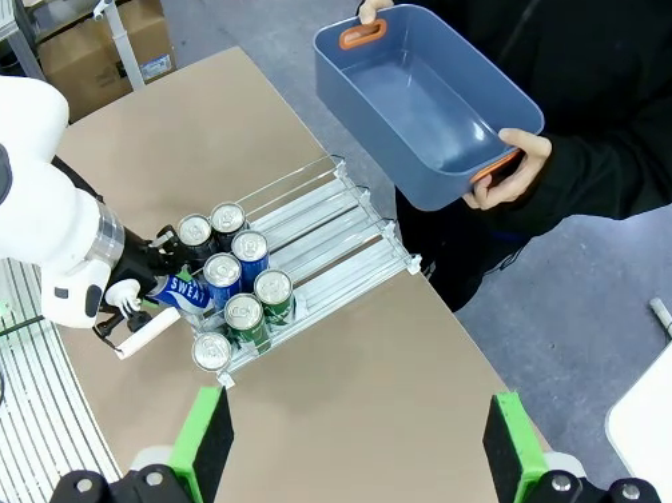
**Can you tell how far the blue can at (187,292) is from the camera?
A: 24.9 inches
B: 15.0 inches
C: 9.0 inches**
A

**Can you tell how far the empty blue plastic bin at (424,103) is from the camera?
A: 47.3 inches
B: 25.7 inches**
B

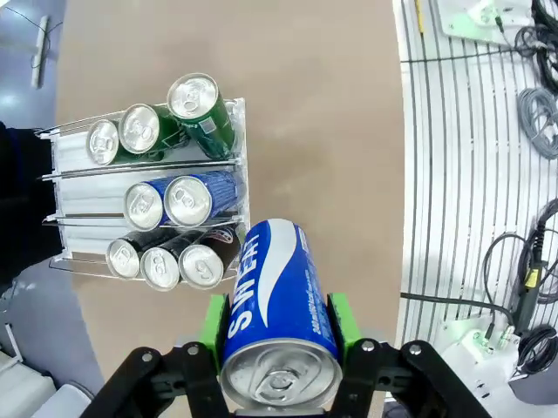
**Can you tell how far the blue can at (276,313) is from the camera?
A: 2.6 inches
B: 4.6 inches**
B

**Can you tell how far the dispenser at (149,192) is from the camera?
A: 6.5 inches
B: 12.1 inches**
B

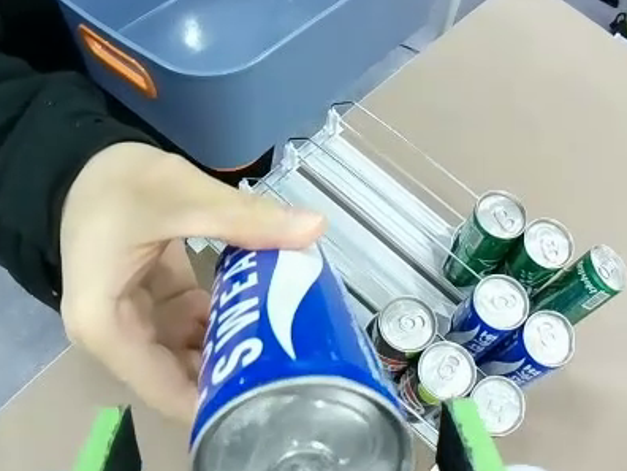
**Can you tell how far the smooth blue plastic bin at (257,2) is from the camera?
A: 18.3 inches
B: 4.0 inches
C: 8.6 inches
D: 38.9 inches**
A

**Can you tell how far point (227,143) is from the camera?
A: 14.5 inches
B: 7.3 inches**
A

